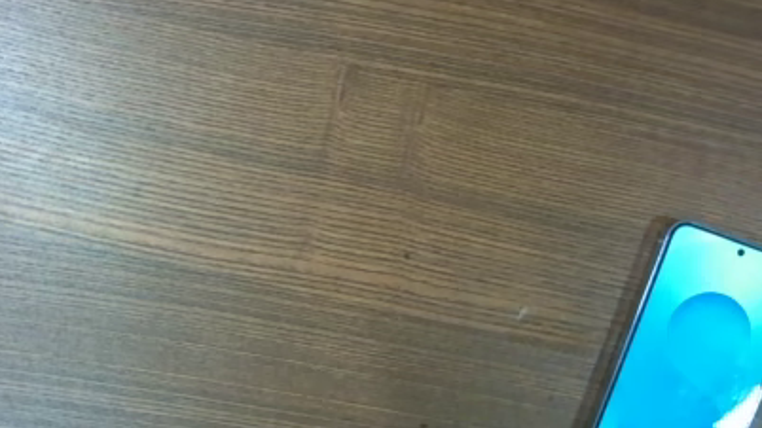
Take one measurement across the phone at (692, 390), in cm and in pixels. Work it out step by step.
Physical span ≈ 7.1 cm
Edge pixels: (618, 361), (753, 415)
Span in pixels = √((753 − 618)² + (415 − 361)²) = 145 px
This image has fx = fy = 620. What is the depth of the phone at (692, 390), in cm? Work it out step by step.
Depth = focal length × physical span ÷ span in pixels = 620 × 7.1 ÷ 145 = 30.4 cm
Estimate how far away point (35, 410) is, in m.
0.277
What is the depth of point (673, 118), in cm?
27.9
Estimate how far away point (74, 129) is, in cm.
26.7
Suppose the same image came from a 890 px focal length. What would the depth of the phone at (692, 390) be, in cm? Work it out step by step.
Depth = focal length × physical span ÷ span in pixels = 890 × 7.1 ÷ 145 = 43.6 cm
